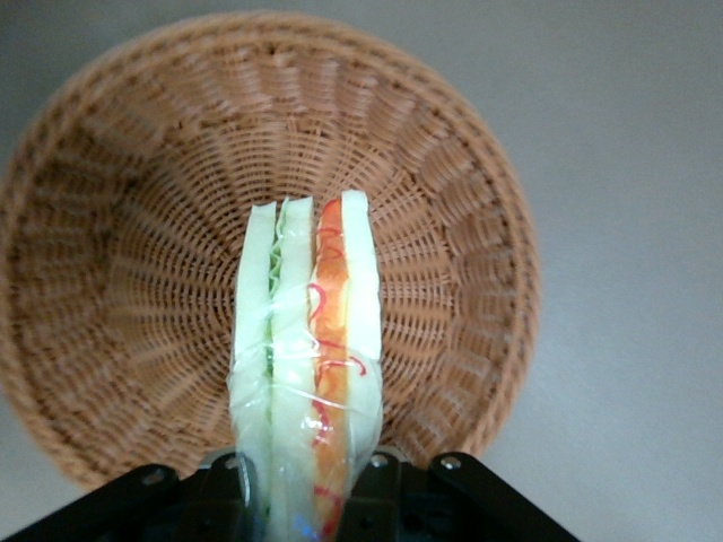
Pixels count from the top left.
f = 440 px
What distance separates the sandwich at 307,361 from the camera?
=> about 4.3 inches
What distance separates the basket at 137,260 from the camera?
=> about 10.4 inches
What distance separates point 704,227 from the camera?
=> about 11.6 inches
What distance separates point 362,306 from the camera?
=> about 4.6 inches
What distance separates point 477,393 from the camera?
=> about 10.1 inches
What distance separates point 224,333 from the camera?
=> about 10.8 inches
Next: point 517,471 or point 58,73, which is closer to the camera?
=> point 58,73
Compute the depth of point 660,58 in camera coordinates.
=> about 11.0 inches
